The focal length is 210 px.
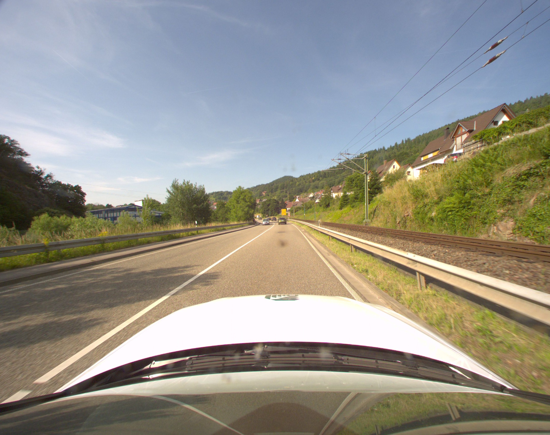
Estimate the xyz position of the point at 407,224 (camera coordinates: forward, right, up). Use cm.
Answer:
(1534, 959, -58)

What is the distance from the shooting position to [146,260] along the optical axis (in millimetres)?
7675

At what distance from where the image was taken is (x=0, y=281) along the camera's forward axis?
4766 millimetres

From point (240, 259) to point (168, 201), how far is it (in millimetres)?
50540

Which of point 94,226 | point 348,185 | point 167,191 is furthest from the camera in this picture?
point 348,185

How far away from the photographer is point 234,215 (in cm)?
4793

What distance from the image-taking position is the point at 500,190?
357 inches

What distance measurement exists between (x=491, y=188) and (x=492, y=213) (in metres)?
1.18

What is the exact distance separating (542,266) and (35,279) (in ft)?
35.7

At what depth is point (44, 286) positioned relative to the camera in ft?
15.3

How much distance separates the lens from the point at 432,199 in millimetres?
13153

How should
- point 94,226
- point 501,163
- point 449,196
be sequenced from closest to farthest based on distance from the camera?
1. point 501,163
2. point 449,196
3. point 94,226

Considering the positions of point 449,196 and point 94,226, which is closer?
point 449,196

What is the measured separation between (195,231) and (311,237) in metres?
11.0

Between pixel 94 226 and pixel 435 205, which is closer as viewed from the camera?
pixel 435 205

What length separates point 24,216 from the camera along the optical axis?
67781 millimetres

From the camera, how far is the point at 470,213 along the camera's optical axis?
10118mm

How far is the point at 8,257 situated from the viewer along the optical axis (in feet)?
20.8

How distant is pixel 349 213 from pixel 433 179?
26164mm

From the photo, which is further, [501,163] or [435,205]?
[435,205]

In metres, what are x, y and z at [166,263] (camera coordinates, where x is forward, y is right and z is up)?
(6.94, -3.79, -1.56)

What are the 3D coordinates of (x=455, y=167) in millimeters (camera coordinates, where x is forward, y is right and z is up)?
(12921, 11086, 3001)

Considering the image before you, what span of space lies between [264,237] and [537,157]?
14.2 metres
